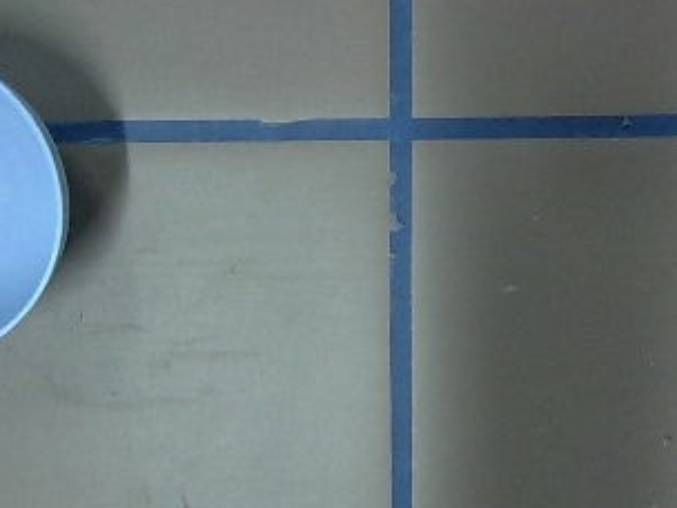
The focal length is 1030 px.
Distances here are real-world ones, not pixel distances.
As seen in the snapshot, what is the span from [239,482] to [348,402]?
67mm

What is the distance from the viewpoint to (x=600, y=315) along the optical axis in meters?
0.477

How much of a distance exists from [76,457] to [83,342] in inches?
2.30

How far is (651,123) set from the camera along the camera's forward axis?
460 millimetres

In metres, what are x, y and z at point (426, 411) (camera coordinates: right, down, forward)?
(0.042, 0.075, 0.490)

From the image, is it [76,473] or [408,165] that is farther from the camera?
[76,473]

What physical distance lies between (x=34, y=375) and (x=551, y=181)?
262 millimetres

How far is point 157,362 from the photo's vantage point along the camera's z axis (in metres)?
0.497

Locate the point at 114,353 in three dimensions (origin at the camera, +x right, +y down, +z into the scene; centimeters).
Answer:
(-10.7, 4.7, 49.8)

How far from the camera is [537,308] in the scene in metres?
0.478

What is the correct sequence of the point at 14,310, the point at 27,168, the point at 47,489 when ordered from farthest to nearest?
the point at 47,489 → the point at 27,168 → the point at 14,310

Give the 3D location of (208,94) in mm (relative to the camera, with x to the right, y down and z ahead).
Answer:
(-59, -73, 474)

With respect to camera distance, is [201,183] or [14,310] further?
[201,183]

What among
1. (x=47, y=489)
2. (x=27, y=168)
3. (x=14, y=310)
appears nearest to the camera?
(x=14, y=310)

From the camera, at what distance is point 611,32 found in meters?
0.455

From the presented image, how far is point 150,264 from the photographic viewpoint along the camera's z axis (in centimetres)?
49.0

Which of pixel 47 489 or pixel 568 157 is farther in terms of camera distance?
pixel 47 489

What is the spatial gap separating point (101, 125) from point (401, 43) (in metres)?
0.143

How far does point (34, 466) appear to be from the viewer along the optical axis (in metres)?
0.510

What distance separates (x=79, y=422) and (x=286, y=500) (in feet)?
0.352

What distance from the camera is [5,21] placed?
1.563ft

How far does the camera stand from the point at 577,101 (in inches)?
18.17

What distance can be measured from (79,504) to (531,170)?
0.272 m
